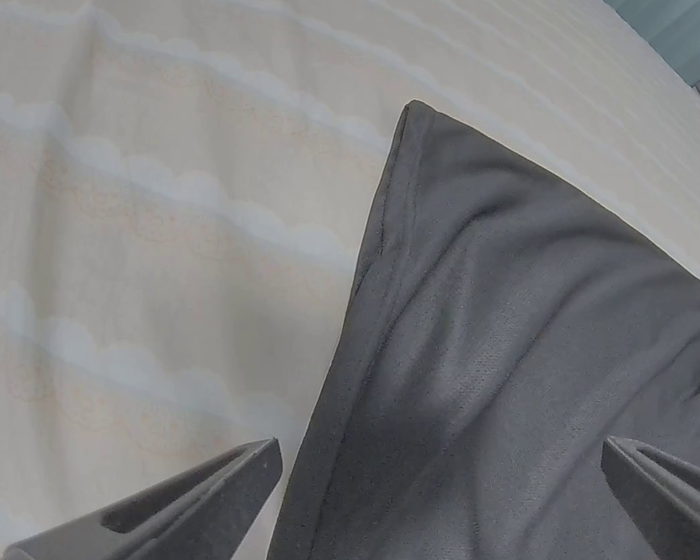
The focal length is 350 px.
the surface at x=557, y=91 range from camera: 11 inches
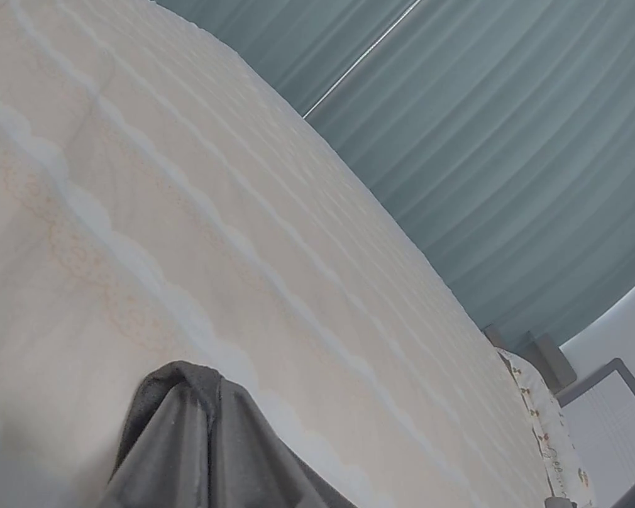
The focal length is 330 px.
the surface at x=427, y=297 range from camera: 24 inches
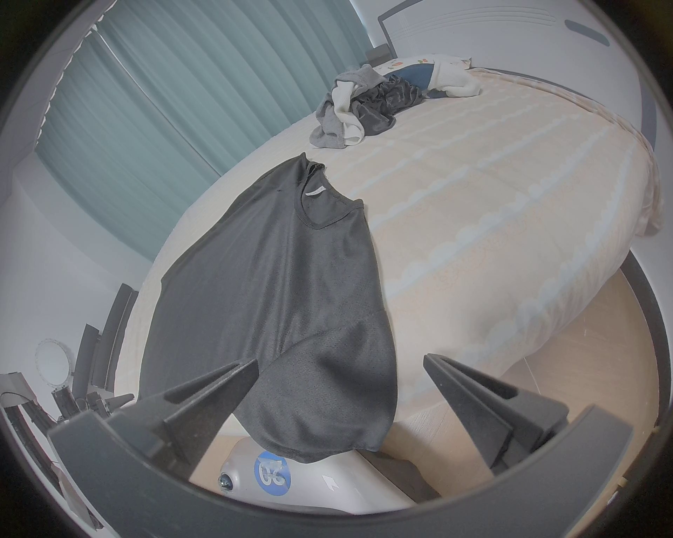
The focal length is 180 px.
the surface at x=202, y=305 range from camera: 11 inches
